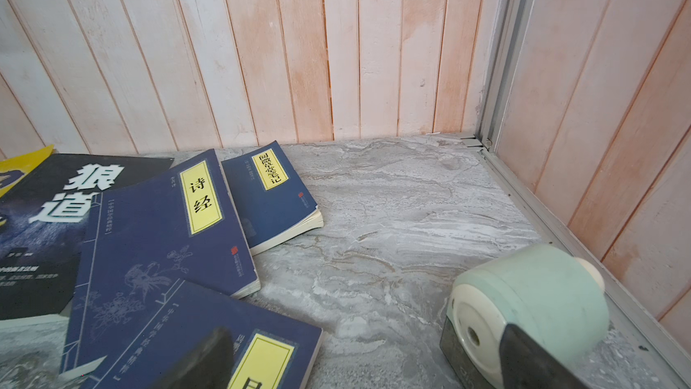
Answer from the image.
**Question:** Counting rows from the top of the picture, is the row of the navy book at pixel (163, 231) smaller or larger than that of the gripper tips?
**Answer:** smaller

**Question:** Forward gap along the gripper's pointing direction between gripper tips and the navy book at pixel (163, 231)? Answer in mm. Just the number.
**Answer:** 158

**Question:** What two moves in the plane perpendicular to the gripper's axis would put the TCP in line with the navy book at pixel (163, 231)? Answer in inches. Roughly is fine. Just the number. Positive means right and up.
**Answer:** -8, -3

